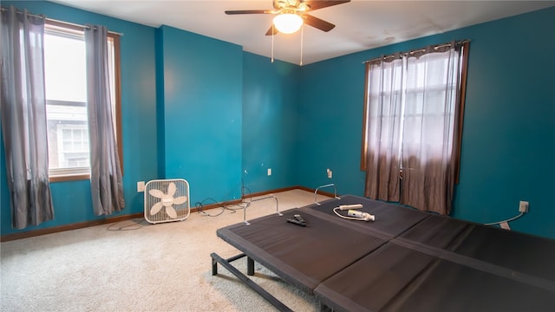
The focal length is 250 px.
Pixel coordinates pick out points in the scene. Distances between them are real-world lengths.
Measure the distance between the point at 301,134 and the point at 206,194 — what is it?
2.33 metres

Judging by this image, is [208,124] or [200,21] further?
[208,124]

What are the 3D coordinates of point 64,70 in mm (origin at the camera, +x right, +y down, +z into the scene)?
(-2370, -951, 2740)

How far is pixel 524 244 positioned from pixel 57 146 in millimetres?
4429

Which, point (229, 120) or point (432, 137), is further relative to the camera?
point (229, 120)

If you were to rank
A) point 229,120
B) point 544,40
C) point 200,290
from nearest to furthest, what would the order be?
point 200,290 < point 544,40 < point 229,120

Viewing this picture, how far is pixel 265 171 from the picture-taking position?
4.68 m

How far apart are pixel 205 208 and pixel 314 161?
7.43 ft

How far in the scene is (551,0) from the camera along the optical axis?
2348mm

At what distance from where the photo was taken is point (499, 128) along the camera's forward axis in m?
2.82

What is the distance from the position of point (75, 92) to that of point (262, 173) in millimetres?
2918

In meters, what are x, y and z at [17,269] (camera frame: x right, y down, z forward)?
(-2.15, 0.94, 2.04)

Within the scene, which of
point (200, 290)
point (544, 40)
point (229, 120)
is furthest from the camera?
point (229, 120)

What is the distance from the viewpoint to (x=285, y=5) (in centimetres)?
198

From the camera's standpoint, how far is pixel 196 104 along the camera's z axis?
345 cm

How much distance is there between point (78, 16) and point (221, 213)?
286 cm

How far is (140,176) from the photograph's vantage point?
3.26 m

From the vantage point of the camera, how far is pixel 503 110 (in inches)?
109

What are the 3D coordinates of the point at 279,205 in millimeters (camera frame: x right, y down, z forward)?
(35, 806, 3979)

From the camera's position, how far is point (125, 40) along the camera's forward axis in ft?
9.93

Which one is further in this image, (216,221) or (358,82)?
(358,82)

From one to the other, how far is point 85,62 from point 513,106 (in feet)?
15.8

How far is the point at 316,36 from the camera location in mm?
3367
